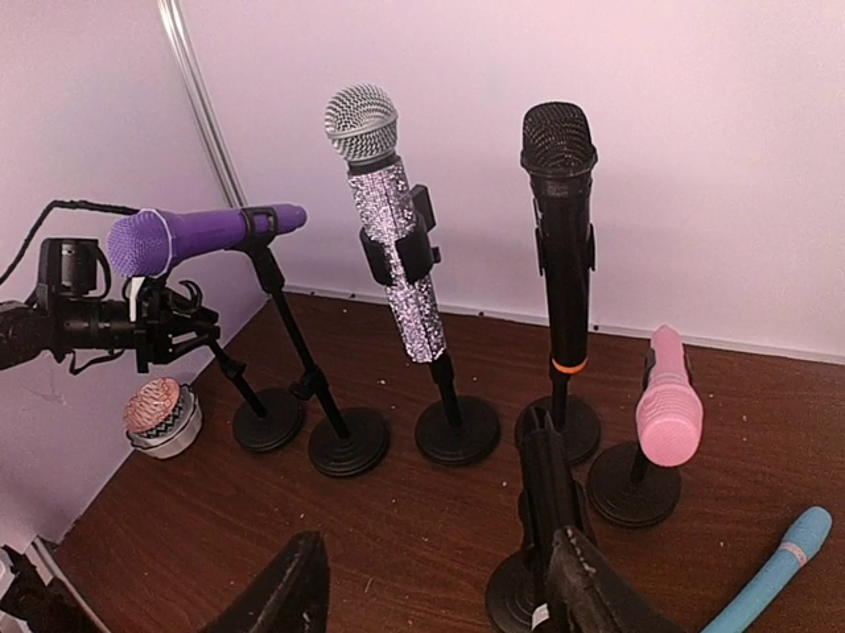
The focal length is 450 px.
<question>If this photo were mirrored by mistake, on which side of the purple microphone seen at <151, 240> would the black microphone seen at <559, 152> appear, right or left?</question>
<answer>left</answer>
<question>Suppose the purple microphone seen at <151, 240> gets towed away from the black microphone seen at <559, 152>. Which side of the purple microphone seen at <151, 240> is at the front, right or left?</question>
<answer>left</answer>
<question>If the short black stand seen at <635, 493> slid sideways at a constant speed, which way, left or right, would get it out of the photo later?</question>
<answer>left</answer>
<question>If this photo were cropped to just its left half, would most of the short black stand seen at <635, 493> survive the crop?</question>
<answer>no</answer>
